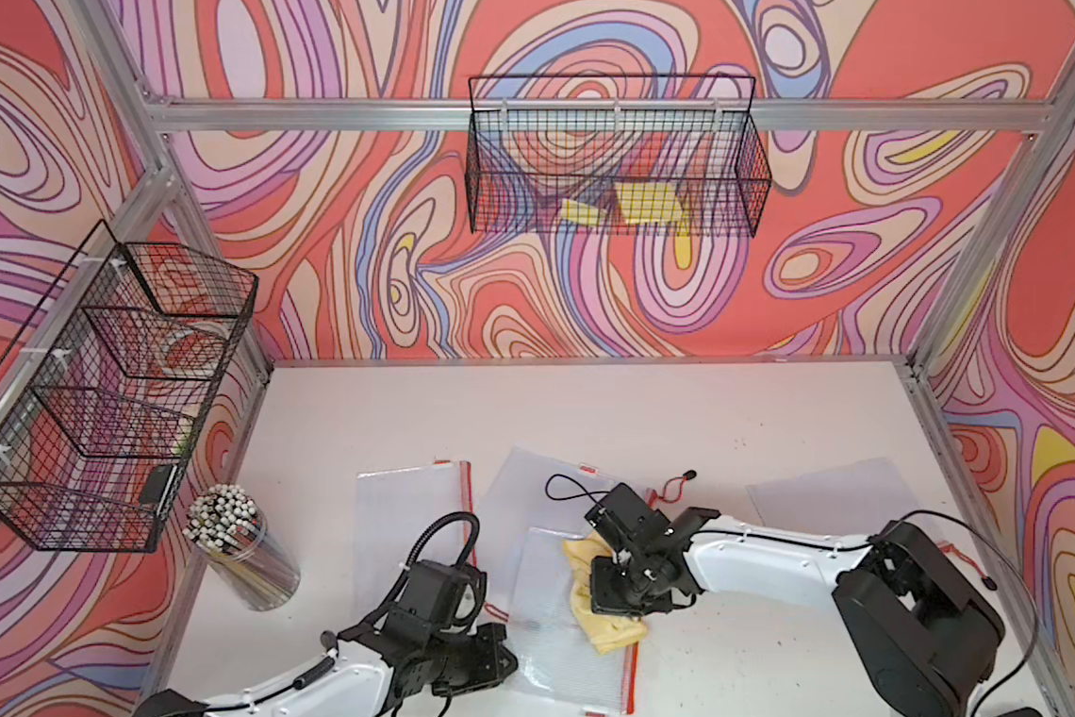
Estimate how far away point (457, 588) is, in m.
0.738
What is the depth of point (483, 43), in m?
0.871
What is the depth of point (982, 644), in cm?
51.4
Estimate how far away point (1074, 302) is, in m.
0.892
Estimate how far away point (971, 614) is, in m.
0.521
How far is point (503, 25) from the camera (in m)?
0.857
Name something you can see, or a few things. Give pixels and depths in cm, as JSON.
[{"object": "small yellow sticky note", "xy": [576, 211], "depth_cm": 83.9}, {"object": "yellow sticky note pad", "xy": [641, 200], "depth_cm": 91.5}]
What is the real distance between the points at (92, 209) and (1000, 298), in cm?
125.7
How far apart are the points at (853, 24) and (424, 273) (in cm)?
69.3
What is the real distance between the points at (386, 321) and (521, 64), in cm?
48.7
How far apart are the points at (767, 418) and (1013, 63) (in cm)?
57.2
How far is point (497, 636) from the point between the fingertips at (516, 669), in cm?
10.4
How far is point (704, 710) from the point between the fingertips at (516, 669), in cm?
24.0
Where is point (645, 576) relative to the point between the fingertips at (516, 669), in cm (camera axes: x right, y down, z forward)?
14.3, -15.1, -16.0
